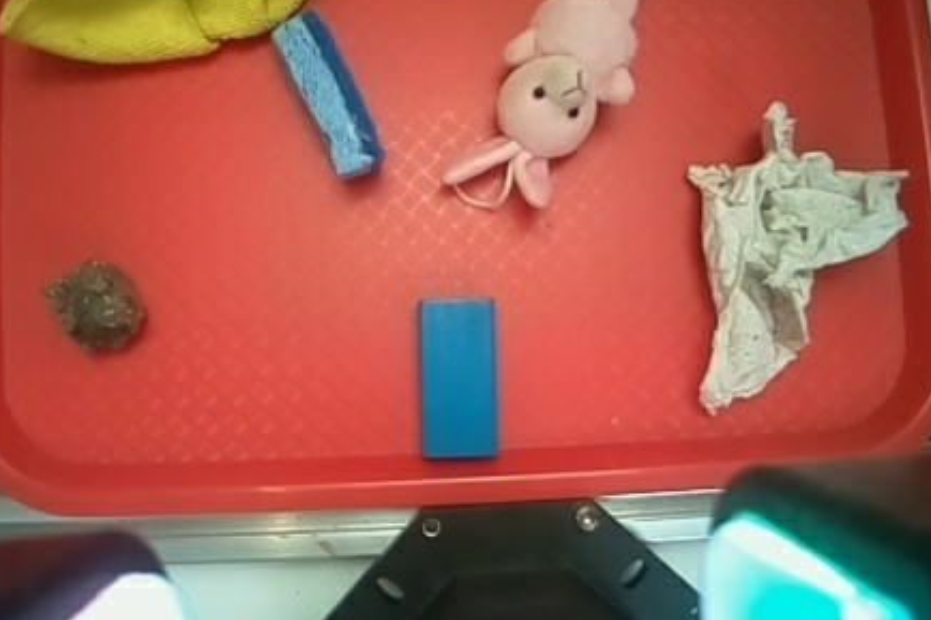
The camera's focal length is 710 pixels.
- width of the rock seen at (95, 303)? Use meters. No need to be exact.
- 0.03 meters wide.
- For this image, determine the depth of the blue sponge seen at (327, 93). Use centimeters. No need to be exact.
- I'd estimate 26 centimeters.
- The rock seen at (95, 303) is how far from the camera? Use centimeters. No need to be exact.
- Somewhere near 27 centimeters.
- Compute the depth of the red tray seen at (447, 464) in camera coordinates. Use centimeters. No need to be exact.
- Somewhere near 27 centimeters.
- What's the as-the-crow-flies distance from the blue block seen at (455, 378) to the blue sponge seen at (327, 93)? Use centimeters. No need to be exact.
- It's about 12 centimeters.
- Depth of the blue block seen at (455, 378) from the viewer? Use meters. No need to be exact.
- Approximately 0.27 meters.
